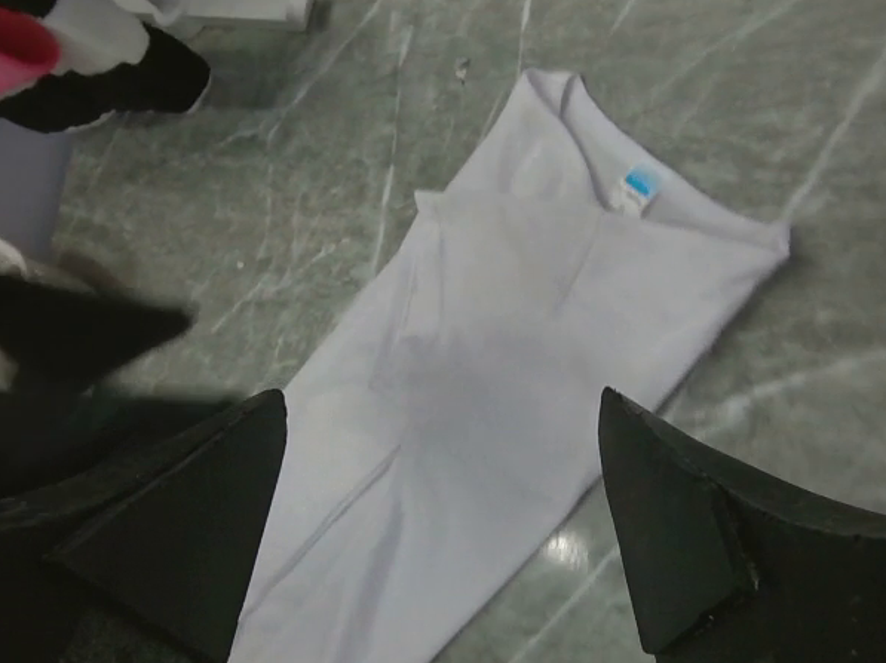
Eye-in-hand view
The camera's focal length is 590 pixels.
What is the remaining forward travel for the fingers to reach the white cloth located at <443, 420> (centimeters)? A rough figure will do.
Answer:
13 cm
